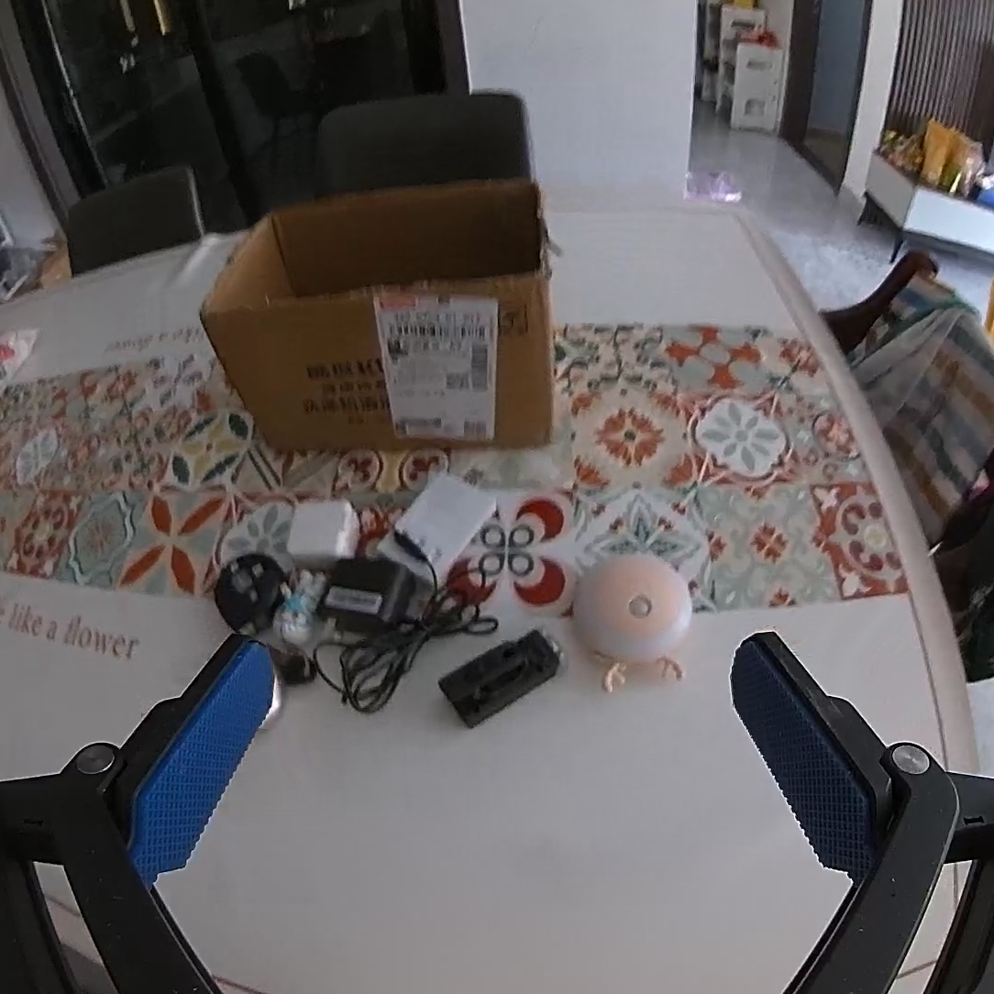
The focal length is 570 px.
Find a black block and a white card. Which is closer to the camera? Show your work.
Black block: at (499, 679), depth ≈ 29.2 cm
White card: at (448, 518), depth ≈ 37.7 cm
Comparison: 29.2 < 37.7
Answer: black block
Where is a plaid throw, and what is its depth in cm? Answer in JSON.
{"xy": [953, 417], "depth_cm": 40.3}
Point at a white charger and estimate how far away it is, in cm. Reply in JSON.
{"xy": [322, 532], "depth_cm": 36.4}
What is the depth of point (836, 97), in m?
2.447
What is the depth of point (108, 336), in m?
0.616
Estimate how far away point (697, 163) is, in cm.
250.9
